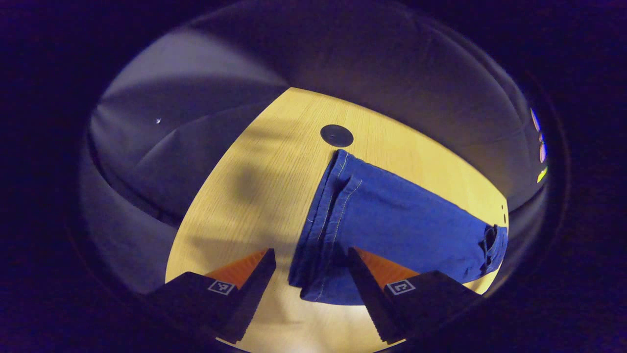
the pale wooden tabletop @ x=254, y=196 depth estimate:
177 mm.
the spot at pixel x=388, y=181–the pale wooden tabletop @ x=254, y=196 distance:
185 mm.
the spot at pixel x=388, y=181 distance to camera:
212 mm.
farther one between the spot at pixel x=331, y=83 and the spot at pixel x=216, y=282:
The spot at pixel x=331, y=83.
